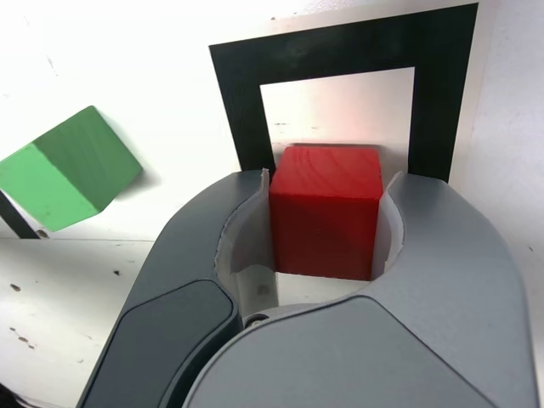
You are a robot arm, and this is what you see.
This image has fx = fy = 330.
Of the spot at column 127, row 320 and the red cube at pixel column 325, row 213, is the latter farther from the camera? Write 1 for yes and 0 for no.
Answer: 1
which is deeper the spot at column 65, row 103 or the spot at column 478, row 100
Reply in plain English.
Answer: Looking at the spot at column 65, row 103 and the spot at column 478, row 100, the one further back is the spot at column 65, row 103.
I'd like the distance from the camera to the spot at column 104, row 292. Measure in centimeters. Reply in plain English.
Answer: From the lens, the spot at column 104, row 292 is about 27.3 cm away.
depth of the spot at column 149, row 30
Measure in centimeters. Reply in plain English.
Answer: The range from the camera to the spot at column 149, row 30 is 13.6 cm.
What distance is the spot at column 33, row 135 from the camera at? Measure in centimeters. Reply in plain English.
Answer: The depth of the spot at column 33, row 135 is 18.3 cm.
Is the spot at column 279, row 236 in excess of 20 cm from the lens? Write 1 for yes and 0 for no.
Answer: 0
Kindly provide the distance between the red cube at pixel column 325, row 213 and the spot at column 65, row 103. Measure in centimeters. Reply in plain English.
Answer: The segment joining the red cube at pixel column 325, row 213 and the spot at column 65, row 103 has a length of 14.3 cm.
